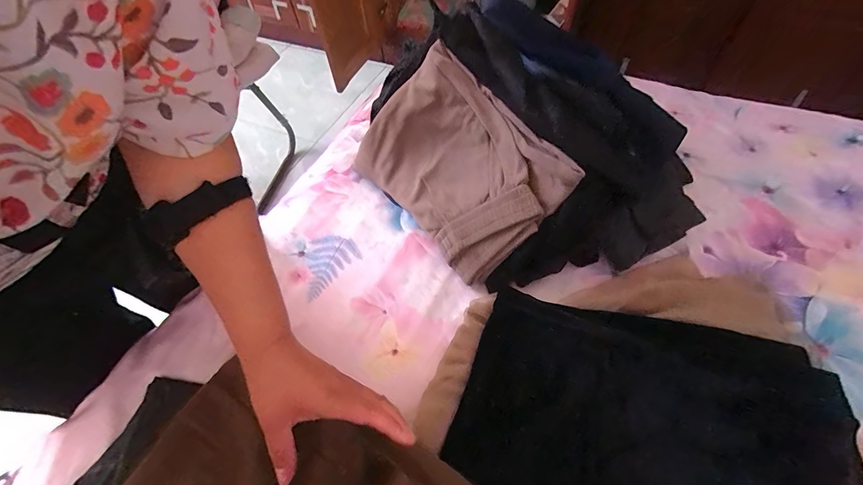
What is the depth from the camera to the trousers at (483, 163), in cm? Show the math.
Opposite edges: (388, 100), (535, 232)
Actual size parallel to the image plane ≈ 28.7 cm
Size in pixels = √((535 − 388)² + (232 − 100)²) = 198 px
Focal length ≈ 370 px
Distance from the camera = focal length × actual size / size in pixels = 370 × 28.7 / 198 = 53.6 cm
